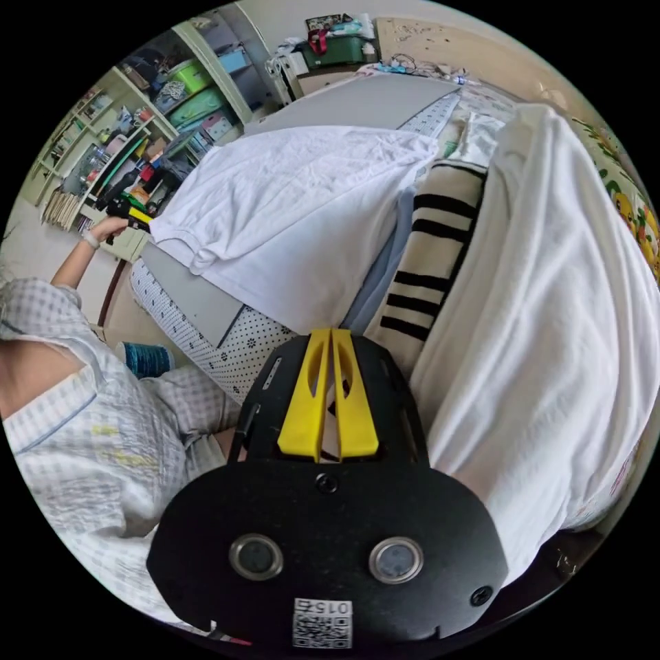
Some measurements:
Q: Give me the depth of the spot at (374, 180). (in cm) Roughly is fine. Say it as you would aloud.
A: twenty-three centimetres
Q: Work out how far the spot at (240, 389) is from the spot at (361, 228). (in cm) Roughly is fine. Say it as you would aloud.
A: twenty-six centimetres
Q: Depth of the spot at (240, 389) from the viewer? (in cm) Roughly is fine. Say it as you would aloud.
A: twenty-four centimetres
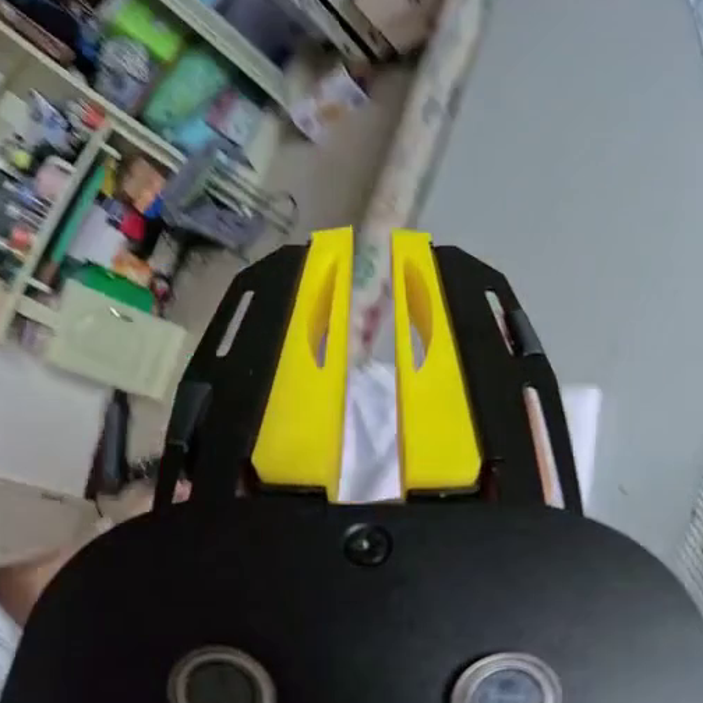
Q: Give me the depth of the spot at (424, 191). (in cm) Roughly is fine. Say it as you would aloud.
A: sixty-nine centimetres
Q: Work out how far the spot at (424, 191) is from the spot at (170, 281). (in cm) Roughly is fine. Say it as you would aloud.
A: two hundred thirty-eight centimetres
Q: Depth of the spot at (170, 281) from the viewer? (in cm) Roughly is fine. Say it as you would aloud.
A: two hundred sixty centimetres
